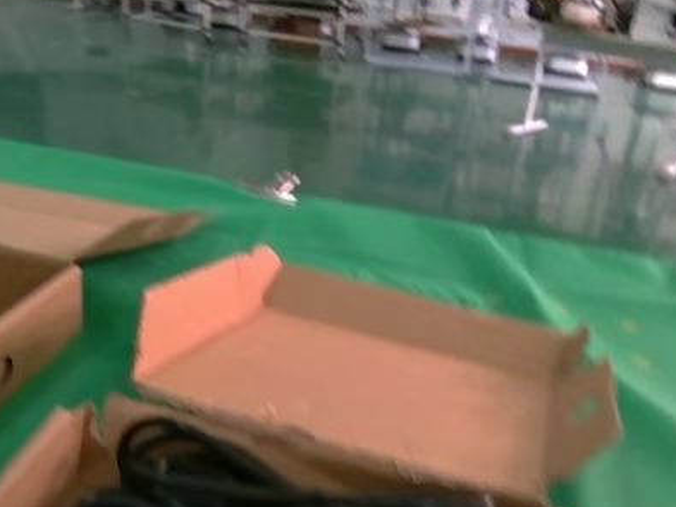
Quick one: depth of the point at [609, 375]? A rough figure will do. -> Depth: 39 centimetres.
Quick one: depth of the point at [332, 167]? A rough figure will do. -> Depth: 306 centimetres.
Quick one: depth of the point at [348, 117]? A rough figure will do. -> Depth: 370 centimetres.
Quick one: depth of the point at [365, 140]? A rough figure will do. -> Depth: 340 centimetres.
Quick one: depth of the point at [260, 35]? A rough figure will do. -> Depth: 526 centimetres.
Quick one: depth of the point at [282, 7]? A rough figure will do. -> Depth: 507 centimetres.
